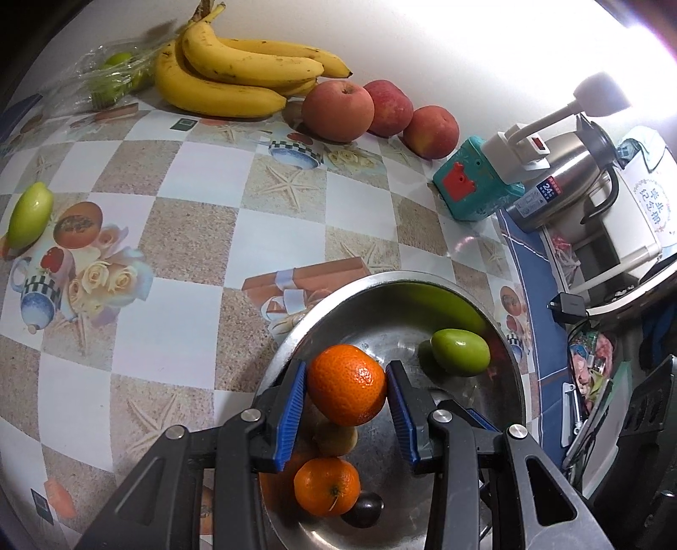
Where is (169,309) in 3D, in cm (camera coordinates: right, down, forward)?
(-10.3, 0.7, 12.9)

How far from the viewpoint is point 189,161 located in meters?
0.16

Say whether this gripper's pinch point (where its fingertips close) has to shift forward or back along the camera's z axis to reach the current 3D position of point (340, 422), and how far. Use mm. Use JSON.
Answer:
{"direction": "back", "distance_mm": 23}

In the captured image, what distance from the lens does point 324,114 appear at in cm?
20.2

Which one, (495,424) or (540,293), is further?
(540,293)

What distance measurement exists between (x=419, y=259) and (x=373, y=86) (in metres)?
0.23

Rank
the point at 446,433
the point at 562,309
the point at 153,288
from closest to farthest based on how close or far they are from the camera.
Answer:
the point at 446,433 < the point at 153,288 < the point at 562,309

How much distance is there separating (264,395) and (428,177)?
31.2cm

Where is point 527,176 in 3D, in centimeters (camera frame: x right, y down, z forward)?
(20.3, -13.3, 20.9)

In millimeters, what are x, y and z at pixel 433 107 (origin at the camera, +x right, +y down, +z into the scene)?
(120, -253, 263)

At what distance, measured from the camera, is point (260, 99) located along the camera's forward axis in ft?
0.60

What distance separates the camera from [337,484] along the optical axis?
0.359 feet

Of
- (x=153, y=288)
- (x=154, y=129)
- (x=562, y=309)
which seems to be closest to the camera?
(x=153, y=288)

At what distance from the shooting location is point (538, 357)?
0.927 feet

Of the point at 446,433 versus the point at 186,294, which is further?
the point at 186,294

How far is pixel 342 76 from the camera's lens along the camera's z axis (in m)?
0.22

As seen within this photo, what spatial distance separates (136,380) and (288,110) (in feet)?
0.97

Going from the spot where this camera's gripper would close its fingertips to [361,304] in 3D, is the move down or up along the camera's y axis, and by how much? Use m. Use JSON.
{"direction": "up", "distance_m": 0.031}

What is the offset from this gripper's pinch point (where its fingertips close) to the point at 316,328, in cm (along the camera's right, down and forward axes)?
(-1.4, -1.9, 0.4)

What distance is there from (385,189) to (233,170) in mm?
145

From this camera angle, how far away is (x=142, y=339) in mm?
117

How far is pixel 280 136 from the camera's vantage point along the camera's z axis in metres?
0.21

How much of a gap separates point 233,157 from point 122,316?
0.492ft

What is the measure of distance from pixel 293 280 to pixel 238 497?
0.457ft

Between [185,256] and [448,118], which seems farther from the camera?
[448,118]

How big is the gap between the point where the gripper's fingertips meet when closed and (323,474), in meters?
0.06

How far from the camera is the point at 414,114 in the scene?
272 mm
